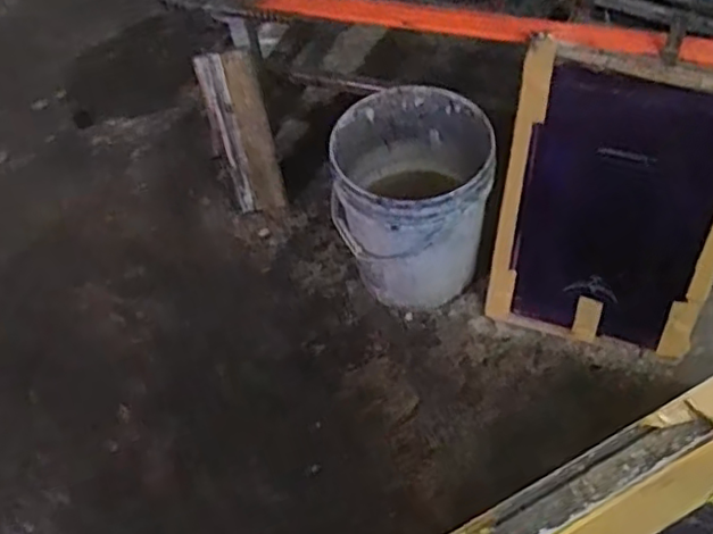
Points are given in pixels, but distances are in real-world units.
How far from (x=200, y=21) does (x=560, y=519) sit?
86.26 inches

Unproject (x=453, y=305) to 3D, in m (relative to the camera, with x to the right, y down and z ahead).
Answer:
(0.207, 0.082, 1.551)

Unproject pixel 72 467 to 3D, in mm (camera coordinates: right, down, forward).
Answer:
(-549, 389, 1450)

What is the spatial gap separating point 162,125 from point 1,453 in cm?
97.6

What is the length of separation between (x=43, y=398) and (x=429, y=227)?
895mm

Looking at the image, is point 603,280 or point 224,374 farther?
point 224,374

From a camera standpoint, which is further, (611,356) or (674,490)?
(611,356)

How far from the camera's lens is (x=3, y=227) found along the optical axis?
192.5 cm

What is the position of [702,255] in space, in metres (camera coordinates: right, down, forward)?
(0.612, -0.021, 1.255)

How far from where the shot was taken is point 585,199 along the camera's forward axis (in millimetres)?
1301

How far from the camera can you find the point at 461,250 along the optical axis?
142.5 centimetres

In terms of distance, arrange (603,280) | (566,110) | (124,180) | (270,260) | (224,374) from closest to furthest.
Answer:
1. (566,110)
2. (603,280)
3. (224,374)
4. (270,260)
5. (124,180)

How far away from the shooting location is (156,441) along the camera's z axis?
4.859ft

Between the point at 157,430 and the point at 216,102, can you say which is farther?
the point at 216,102

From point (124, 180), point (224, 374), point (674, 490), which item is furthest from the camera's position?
point (124, 180)

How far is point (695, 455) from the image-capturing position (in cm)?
57.1

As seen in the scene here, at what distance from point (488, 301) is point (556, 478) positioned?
3.054ft

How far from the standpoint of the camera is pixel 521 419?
141.2 cm

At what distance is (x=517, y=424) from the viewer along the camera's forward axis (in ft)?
4.64

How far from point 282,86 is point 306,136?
0.15 meters

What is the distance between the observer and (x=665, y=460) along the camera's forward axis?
55.7cm

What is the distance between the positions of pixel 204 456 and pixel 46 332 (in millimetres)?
542

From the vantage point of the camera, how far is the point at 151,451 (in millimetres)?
1468
